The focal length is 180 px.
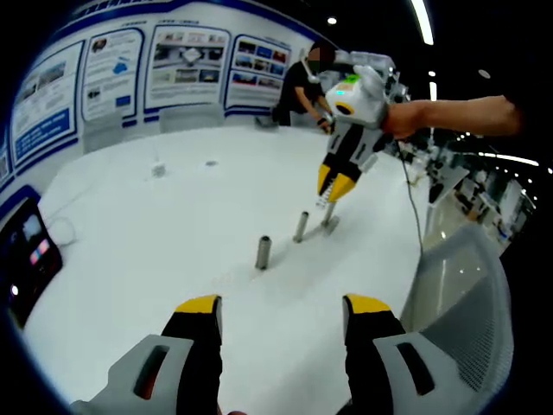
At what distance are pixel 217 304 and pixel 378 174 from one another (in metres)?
0.897

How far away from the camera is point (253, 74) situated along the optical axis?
1.941 meters

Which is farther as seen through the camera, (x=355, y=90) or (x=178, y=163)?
(x=178, y=163)

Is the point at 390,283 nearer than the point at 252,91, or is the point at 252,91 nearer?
the point at 390,283

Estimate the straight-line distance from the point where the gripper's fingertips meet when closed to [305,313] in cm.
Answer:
11.7

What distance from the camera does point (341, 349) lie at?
0.164 meters

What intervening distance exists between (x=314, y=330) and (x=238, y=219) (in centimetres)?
23.2

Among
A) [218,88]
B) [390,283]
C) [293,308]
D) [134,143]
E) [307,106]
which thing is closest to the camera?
[293,308]

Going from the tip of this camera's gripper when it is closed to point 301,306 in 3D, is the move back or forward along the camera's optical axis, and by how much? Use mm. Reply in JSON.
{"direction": "forward", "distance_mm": 97}

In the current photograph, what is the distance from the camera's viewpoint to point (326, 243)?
1.058 feet

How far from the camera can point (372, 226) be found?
39.5cm

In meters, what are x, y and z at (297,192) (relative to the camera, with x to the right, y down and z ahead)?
(0.047, -0.049, 0.461)

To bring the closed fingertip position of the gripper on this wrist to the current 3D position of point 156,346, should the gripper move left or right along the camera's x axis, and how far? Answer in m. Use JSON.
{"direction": "left", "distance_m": 0.048}

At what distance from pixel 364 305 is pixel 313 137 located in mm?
1246

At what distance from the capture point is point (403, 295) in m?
0.237

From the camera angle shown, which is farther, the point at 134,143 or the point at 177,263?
the point at 134,143

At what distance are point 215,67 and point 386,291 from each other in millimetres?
2443

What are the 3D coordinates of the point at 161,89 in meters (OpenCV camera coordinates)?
(-1.257, -1.301, 1.323)

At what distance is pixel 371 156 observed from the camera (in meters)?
0.219

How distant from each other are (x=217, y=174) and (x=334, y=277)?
0.388m

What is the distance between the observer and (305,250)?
29.9cm

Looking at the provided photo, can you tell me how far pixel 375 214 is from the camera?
0.443 m

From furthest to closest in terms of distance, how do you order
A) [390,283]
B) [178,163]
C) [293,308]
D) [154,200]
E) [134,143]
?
1. [134,143]
2. [178,163]
3. [154,200]
4. [390,283]
5. [293,308]

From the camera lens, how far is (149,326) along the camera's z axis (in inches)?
5.59

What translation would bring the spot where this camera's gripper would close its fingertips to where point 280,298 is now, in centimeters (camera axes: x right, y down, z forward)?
(-0.2, 5.4, 10.3)

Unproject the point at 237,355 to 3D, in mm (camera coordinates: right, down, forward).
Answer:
(-45, 153, 147)

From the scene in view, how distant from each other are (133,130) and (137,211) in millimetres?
1890
